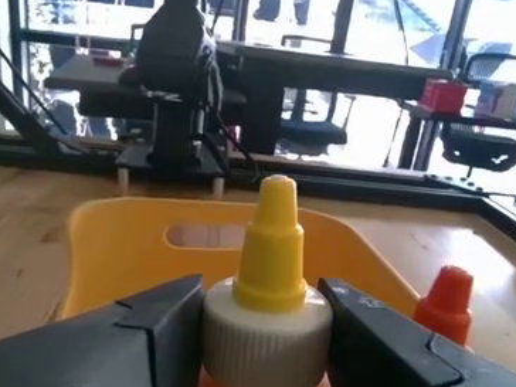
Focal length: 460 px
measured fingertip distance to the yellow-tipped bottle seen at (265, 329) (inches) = 1.0
